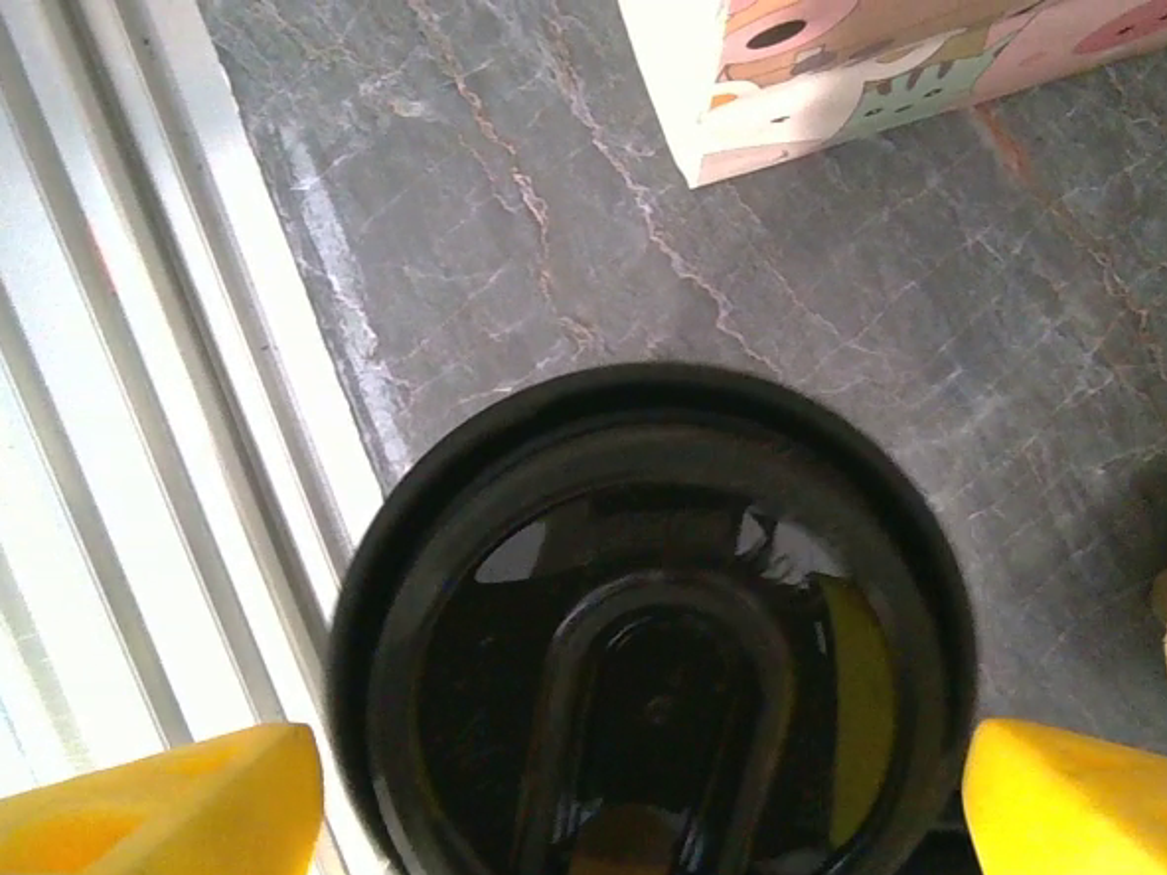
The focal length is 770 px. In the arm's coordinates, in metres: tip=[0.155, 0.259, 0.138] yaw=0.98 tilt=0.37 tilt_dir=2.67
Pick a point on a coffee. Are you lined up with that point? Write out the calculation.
Coffee: pixel (652, 650)
Going straight down, the gripper lands at: (644, 737)
Error right in the picture ≈ 0.000 m
Error up in the picture ≈ 0.012 m
Picture right, in the arm's axes = (cos(yaw), sin(yaw)) = (cos(0.98), sin(0.98)) = (0.557, 0.830)
Picture up, in the arm's axes = (-sin(yaw), cos(yaw)) = (-0.830, 0.557)
Move = error right × picture right + error up × picture up = 0.000 × (0.557, 0.830) + 0.012 × (-0.830, 0.557) = (-0.010, 0.007) m
Target = tip + move = (0.155, 0.259) + (-0.010, 0.007) = (0.145, 0.266) m
Length of the move = √((-0.010)² + 0.007²) = 0.012 m
Lined up (within 0.02 m)? 0.012 < 0.02, so yes
